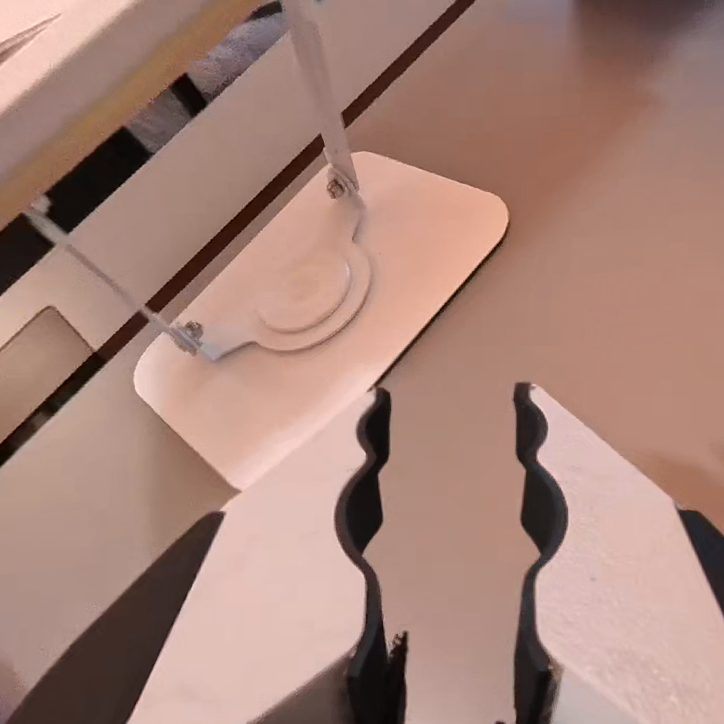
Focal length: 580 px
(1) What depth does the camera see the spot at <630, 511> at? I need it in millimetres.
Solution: 85 mm
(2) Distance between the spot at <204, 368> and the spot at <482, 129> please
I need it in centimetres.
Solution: 23.8 cm
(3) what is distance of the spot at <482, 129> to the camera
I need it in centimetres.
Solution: 40.3 cm
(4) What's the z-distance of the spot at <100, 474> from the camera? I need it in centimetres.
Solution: 37.2 cm
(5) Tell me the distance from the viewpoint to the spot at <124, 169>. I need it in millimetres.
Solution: 1441 mm
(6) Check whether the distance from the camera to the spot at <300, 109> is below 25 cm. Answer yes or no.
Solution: No
